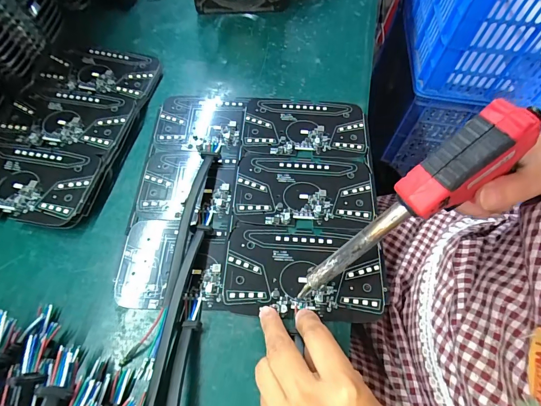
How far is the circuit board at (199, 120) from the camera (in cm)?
35.9
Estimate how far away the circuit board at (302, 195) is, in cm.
31.7
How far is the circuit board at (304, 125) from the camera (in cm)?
35.6
